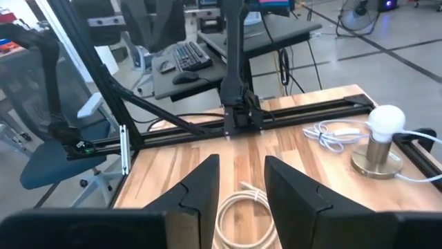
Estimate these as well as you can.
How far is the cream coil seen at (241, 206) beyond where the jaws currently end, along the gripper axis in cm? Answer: 30.0
